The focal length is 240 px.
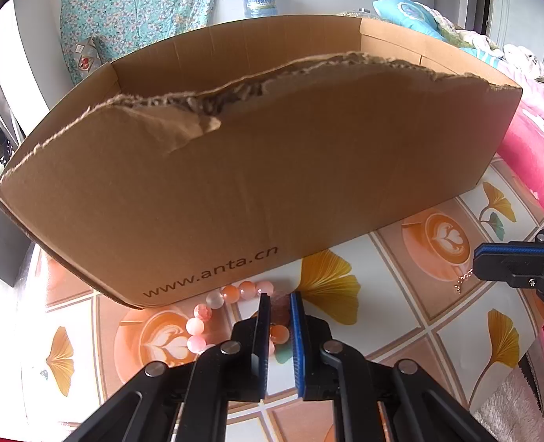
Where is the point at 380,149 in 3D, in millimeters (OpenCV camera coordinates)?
(45, -31, 91)

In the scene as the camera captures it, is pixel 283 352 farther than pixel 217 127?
Yes

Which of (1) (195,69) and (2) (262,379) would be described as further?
(1) (195,69)

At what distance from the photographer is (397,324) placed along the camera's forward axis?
113 mm

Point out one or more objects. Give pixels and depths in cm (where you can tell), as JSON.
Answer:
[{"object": "torn cardboard box", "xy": [260, 183], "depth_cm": 8.5}, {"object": "thin gold chain", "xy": [462, 280]}, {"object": "pink-and-orange bead bracelet", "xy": [233, 309]}]

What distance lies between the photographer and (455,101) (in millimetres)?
78

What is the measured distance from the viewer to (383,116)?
7.7 cm

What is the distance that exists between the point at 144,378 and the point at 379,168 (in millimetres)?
125

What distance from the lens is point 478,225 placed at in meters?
0.147

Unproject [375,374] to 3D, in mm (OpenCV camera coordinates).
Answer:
(35, 52, 65)

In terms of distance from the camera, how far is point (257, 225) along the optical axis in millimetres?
103

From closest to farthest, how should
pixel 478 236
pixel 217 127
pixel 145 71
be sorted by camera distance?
pixel 217 127, pixel 478 236, pixel 145 71

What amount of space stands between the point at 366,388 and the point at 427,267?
4.31 inches

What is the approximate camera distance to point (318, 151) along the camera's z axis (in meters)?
0.082

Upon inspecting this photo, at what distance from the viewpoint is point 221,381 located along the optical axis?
0.198 ft

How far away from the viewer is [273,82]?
5.6cm

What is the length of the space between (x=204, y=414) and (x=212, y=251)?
0.070m

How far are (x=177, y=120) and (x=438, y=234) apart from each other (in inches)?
6.85
